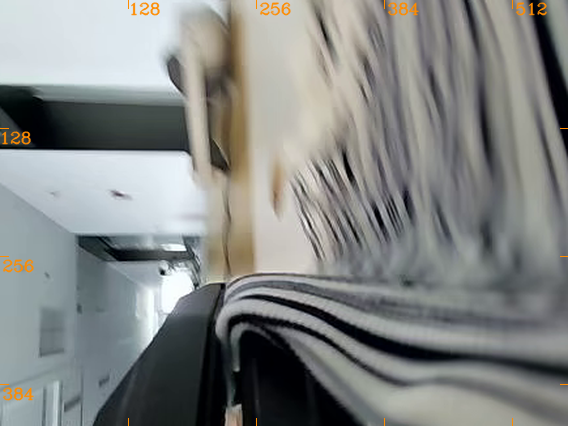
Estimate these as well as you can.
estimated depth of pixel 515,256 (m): 0.094
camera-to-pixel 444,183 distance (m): 0.119
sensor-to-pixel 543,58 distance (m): 0.101
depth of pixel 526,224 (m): 0.093
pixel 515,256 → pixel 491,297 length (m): 0.012
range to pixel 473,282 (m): 0.104
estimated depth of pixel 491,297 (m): 0.100
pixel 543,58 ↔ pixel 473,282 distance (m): 0.053
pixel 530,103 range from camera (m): 0.104
